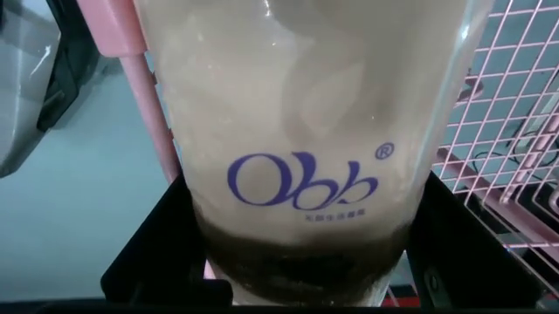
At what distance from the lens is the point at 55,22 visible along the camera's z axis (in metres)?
0.519

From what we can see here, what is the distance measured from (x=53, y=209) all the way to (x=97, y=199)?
7.13 inches

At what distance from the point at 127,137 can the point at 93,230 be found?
0.471 meters

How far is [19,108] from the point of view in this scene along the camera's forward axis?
0.614 m

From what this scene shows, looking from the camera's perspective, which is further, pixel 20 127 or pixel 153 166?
pixel 153 166

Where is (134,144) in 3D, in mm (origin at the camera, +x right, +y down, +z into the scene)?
(-433, -41, 882)

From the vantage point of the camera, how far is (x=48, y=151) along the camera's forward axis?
0.893 m

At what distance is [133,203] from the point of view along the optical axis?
1.030m

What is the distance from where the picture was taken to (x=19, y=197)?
3.295ft

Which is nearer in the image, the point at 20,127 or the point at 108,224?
the point at 20,127

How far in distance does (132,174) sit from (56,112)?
33.5 cm

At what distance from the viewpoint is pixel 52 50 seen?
54.8cm

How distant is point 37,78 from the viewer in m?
0.581

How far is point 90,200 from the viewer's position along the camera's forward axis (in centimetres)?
101.7

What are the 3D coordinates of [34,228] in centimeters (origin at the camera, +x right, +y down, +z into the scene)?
(-92.3, 27.1, 110.3)

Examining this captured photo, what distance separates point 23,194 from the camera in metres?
0.996

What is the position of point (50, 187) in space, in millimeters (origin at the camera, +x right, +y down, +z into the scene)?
(-767, 99, 978)

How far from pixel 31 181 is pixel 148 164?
1.338 feet

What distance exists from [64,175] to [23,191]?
17.8 centimetres

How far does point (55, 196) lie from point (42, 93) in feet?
1.835
